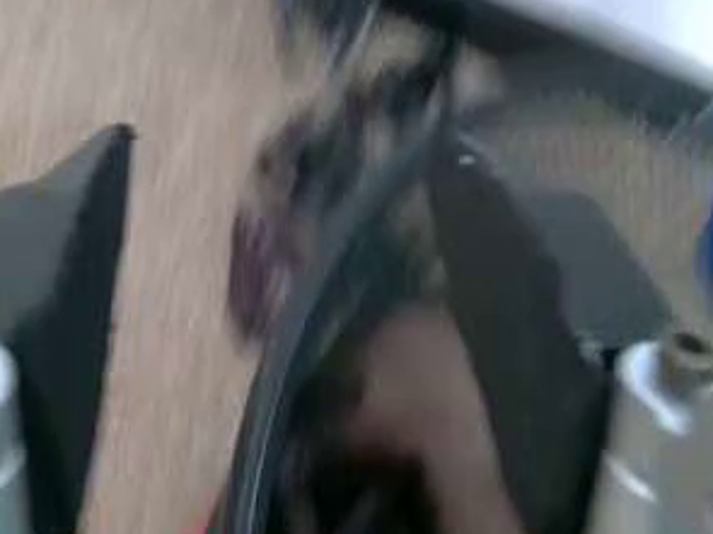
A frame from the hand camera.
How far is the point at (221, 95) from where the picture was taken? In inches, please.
~18.0 in
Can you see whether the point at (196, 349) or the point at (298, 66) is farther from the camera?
the point at (298, 66)
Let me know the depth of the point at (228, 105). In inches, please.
~18.0 in
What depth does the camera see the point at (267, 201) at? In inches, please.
~17.7 in
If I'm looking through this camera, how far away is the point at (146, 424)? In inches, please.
~15.4 in
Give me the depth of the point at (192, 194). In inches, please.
~17.0 in
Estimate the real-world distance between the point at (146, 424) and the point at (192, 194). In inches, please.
~4.0 in
